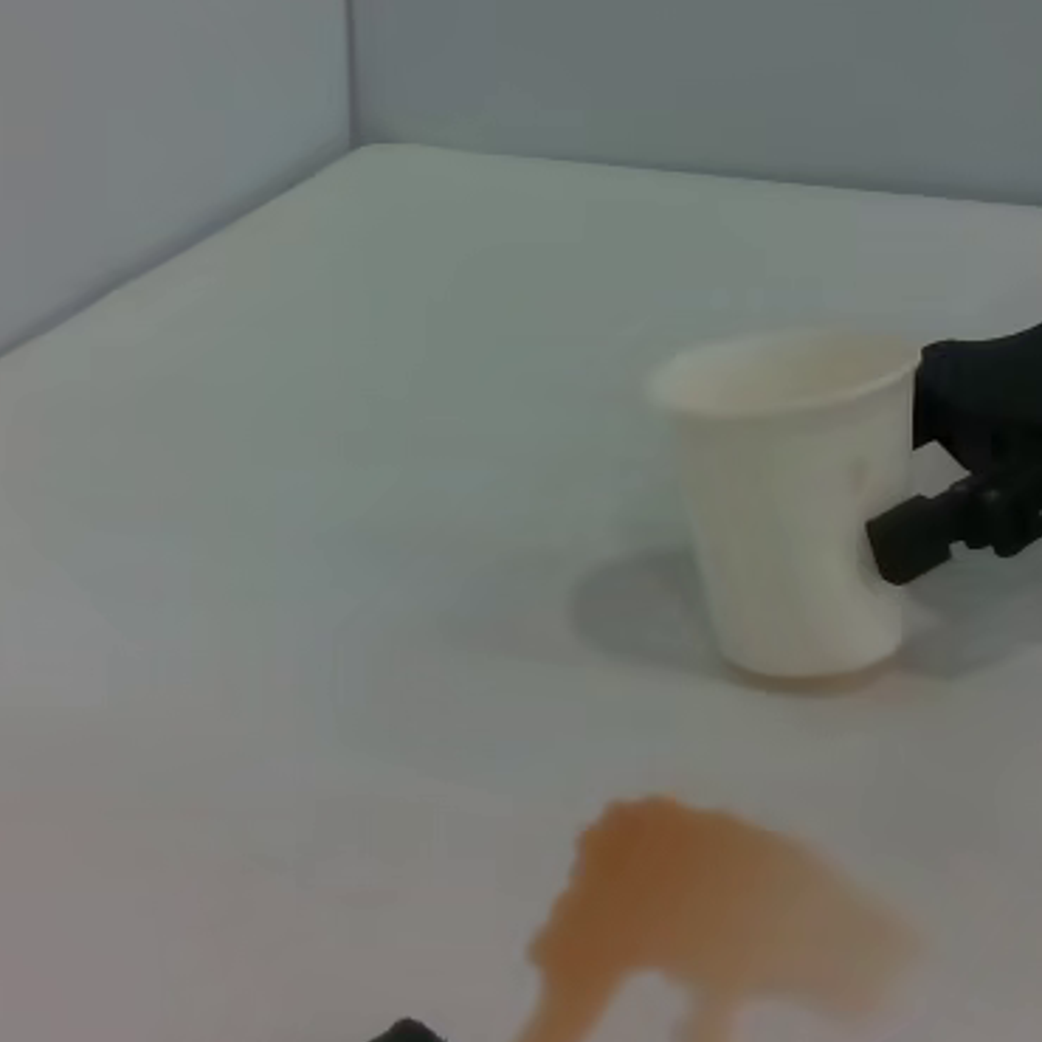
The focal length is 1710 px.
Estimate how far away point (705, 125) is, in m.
0.898
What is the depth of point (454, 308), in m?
0.735
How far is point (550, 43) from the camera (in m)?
0.905
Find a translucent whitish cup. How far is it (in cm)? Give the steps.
Position in the image: (792, 423)
Opposite edges: (770, 678), (786, 335)
Apparent size = √((786 − 770)² + (678 − 335)²) = 343 px
True size ≈ 9.6 cm
Depth = focal length × true size ÷ apparent size = 1710 × 9.6 ÷ 343 = 47.9 cm
